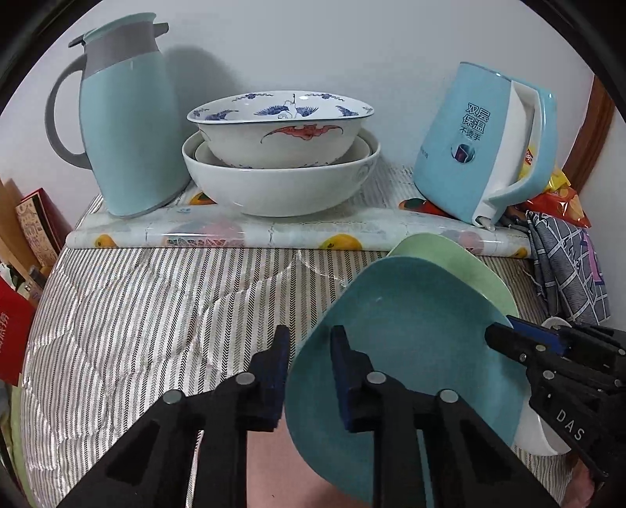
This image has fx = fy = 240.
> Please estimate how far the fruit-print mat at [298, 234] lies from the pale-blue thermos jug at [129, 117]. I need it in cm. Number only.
21.3
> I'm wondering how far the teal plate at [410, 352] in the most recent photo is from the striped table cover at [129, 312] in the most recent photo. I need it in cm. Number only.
22.5
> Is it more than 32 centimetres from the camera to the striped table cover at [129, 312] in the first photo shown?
No.
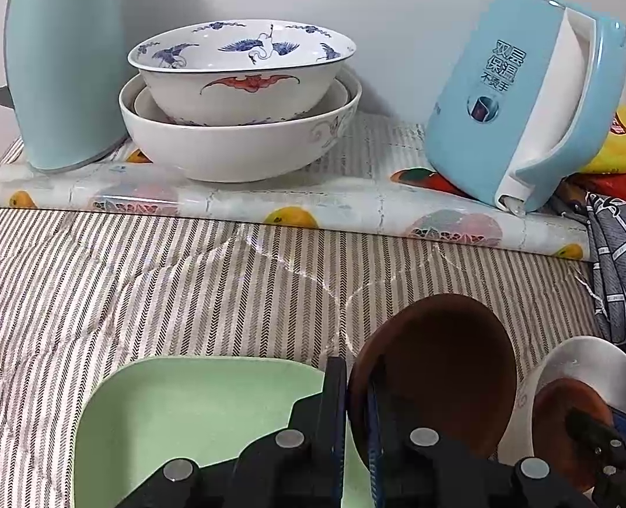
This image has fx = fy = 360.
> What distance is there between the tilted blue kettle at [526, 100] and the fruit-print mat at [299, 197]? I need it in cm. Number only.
19.2
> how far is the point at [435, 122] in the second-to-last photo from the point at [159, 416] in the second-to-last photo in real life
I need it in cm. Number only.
35.4
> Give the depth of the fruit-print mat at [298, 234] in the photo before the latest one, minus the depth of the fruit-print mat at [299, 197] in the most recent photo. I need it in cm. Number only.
-5.0
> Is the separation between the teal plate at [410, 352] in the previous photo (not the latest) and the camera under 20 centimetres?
Yes.
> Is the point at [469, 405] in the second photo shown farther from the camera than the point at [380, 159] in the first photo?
No.
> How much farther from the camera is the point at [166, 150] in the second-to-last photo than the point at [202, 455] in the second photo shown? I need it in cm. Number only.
5.5
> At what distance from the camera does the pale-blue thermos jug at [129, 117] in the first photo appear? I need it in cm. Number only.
14.8
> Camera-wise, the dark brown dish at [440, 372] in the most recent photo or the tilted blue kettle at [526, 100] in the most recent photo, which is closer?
dark brown dish
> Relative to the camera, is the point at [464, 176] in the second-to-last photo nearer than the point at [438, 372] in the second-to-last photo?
No.
